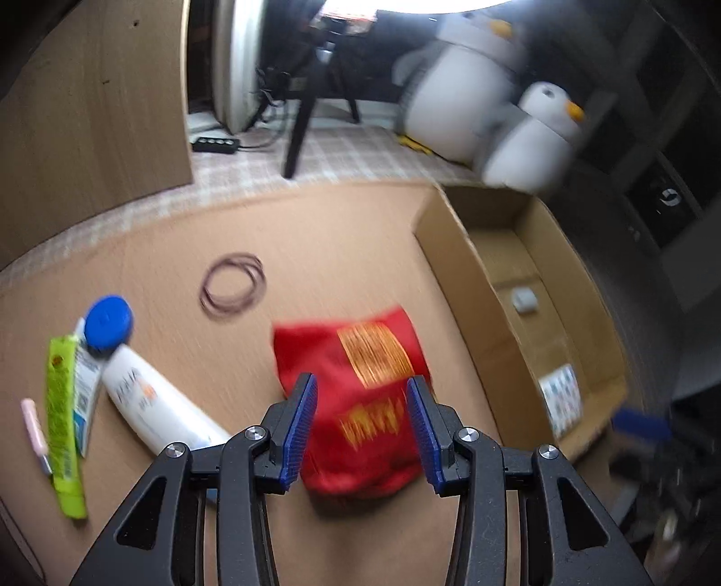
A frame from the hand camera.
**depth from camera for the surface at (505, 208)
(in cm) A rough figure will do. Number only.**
29

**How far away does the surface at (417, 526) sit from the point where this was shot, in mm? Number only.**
156

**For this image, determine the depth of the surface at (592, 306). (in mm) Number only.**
236

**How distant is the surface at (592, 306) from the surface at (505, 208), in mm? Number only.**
158

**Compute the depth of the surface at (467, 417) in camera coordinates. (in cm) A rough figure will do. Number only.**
20

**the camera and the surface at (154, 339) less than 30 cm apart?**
yes

